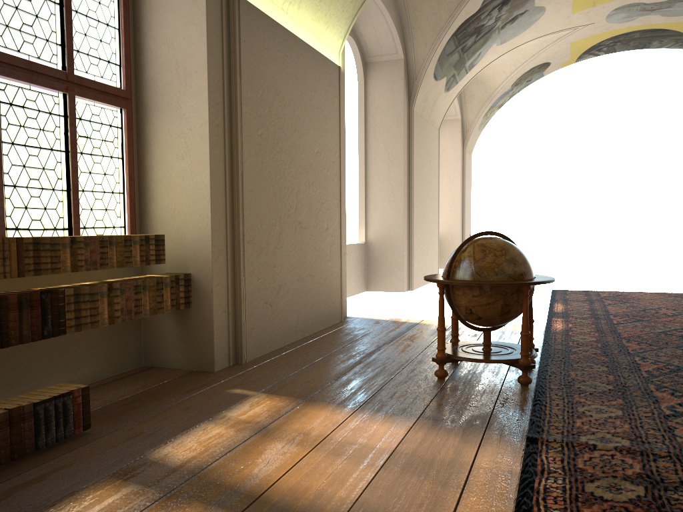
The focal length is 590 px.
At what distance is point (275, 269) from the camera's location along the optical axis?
23.7ft

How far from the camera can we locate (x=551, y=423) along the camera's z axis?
4380 millimetres

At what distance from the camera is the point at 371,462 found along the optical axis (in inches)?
148

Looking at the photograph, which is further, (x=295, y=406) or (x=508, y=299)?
(x=508, y=299)

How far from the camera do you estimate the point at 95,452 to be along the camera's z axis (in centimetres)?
396

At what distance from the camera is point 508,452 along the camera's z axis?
3899 millimetres

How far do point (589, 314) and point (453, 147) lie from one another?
12.0 m

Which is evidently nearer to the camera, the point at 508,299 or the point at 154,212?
the point at 508,299

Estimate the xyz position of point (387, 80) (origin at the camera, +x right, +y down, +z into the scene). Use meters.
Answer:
(1.04, -4.23, 13.32)

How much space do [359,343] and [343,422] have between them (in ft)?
10.2

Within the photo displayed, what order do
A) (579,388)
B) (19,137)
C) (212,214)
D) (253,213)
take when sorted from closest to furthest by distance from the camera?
1. (19,137)
2. (579,388)
3. (212,214)
4. (253,213)

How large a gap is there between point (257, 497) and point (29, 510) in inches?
47.2

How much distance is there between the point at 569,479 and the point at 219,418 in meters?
2.59

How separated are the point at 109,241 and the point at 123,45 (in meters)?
2.26

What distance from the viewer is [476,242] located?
19.0 ft

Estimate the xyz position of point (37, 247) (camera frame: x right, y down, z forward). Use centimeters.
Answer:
(-224, -15, 436)

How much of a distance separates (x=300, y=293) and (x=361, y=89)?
23.4ft

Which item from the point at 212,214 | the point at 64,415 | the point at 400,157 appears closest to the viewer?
the point at 64,415

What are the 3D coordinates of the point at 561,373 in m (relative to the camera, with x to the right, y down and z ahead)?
(2.19, 1.05, 5.89)

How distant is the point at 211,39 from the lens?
19.7 feet

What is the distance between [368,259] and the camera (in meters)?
13.8

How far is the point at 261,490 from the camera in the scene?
3366 millimetres

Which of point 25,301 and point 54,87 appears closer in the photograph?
point 25,301
